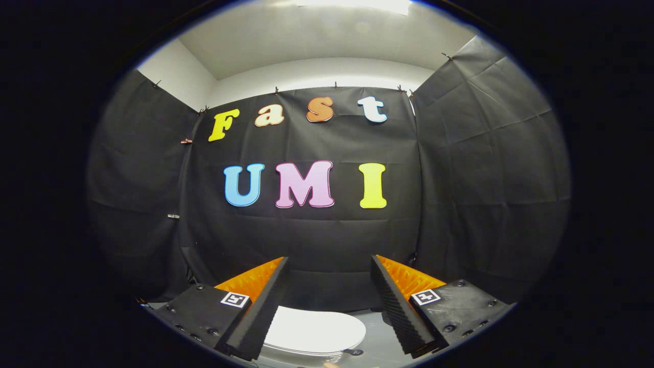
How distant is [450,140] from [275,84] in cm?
162.3

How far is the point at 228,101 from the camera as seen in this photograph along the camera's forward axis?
1.27 meters

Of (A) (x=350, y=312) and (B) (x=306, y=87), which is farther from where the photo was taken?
(B) (x=306, y=87)

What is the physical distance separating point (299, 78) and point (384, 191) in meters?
1.46

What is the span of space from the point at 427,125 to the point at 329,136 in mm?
683

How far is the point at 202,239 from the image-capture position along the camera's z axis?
0.91m

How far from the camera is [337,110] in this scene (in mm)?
1081

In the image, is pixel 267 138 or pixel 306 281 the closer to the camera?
pixel 306 281

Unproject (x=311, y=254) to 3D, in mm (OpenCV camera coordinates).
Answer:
(-113, 409, 869)

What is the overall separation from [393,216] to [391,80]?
4.894 ft

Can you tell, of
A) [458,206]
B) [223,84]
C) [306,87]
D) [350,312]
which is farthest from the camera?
[223,84]

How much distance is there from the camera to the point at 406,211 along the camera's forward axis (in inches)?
35.64

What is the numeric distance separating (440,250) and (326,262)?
0.65 metres

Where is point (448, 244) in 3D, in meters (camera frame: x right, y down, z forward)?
(0.627, 0.326, 0.693)

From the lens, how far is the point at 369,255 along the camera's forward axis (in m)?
0.86

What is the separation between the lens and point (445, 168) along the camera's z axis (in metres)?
0.78

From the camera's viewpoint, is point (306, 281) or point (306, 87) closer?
point (306, 281)

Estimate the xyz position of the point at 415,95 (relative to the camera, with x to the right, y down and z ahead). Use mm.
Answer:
(687, -897, 1038)

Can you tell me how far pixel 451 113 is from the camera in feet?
2.33

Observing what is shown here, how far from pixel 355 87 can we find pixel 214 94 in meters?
1.76

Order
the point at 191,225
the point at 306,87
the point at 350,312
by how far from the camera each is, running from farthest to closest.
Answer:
the point at 306,87 > the point at 191,225 > the point at 350,312

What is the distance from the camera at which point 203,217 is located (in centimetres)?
93.1

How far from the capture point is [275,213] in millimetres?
915
